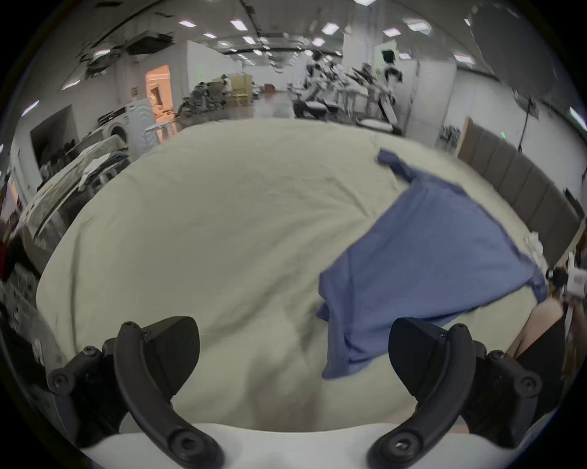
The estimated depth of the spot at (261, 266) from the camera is 19.3 cm.
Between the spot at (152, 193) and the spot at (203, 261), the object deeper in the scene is the spot at (152, 193).
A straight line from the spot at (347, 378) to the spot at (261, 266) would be 14.5 cm long.
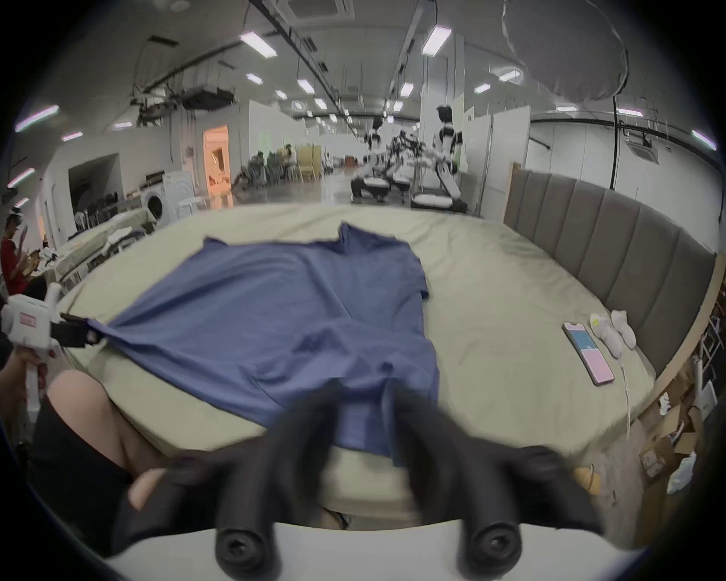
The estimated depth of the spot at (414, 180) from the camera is 422.1 cm.
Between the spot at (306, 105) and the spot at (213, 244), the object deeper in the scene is the spot at (306, 105).
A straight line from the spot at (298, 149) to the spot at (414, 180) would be 497.4 cm long.
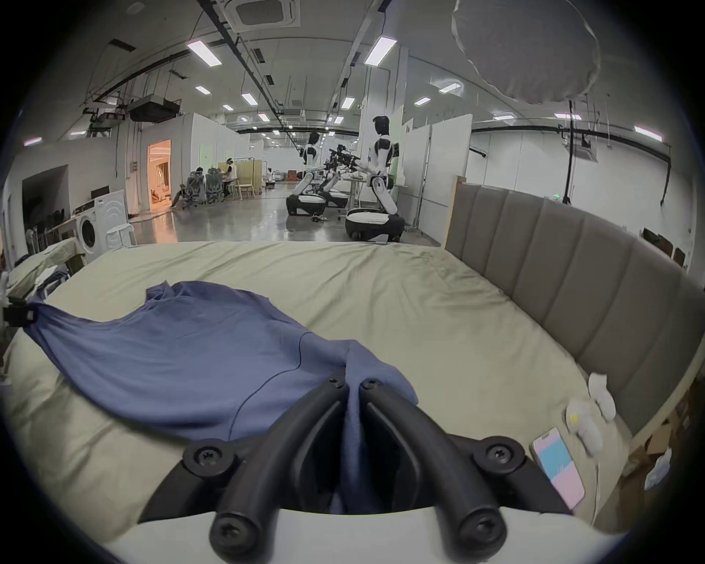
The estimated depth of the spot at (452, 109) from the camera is 635.3 cm.
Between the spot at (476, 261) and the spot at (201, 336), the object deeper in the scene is the spot at (476, 261).
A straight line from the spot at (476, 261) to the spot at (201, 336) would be 90.5 cm long.
